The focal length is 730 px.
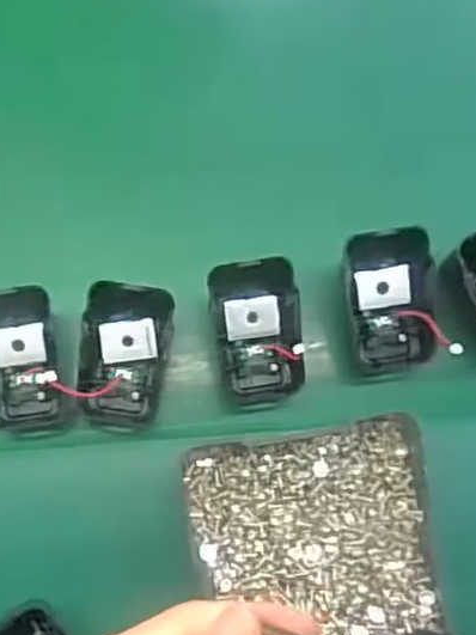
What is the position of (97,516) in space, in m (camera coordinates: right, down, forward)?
(-0.087, 0.124, 0.433)

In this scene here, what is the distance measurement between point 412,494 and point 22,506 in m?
0.228

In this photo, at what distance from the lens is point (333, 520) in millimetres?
347

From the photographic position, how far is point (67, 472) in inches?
17.20

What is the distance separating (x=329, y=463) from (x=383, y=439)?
0.096 ft

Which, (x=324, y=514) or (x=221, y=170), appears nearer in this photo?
(x=324, y=514)

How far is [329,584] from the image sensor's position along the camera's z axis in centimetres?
33.9

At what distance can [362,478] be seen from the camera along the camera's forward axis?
1.157ft

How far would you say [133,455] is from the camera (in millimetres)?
450

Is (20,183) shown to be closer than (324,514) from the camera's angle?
No

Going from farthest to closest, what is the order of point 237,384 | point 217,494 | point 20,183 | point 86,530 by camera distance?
point 20,183
point 86,530
point 237,384
point 217,494

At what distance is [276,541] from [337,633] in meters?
0.051

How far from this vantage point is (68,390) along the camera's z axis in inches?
14.14

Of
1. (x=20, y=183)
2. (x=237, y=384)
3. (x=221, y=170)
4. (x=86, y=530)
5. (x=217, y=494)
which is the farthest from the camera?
(x=221, y=170)

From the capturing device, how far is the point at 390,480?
1.154 feet

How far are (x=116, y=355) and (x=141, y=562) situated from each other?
141mm

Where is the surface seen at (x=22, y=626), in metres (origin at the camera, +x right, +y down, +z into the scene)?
(-0.108, 0.154, 0.338)

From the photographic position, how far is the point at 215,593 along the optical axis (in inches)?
12.79

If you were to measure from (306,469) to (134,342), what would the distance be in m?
0.109

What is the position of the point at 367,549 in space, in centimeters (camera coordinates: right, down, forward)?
(6.2, 11.2, 34.2)

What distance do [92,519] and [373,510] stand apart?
17.9cm

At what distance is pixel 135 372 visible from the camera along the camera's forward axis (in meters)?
0.378
